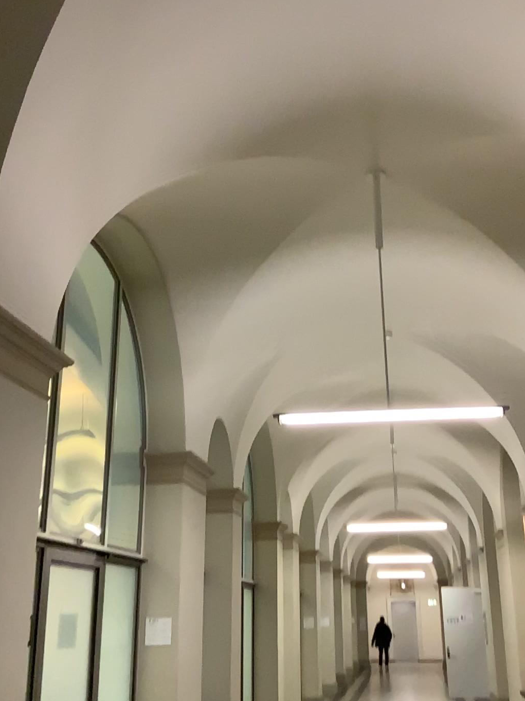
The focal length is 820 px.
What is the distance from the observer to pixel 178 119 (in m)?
4.57

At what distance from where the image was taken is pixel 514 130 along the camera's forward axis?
484 cm

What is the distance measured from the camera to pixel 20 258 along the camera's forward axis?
3.92 m

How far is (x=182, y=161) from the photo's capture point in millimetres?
5002

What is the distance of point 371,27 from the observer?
170 inches

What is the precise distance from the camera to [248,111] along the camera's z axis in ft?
15.9

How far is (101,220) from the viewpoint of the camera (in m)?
4.72

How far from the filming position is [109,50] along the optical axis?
3.85 m

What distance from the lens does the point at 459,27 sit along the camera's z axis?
419cm
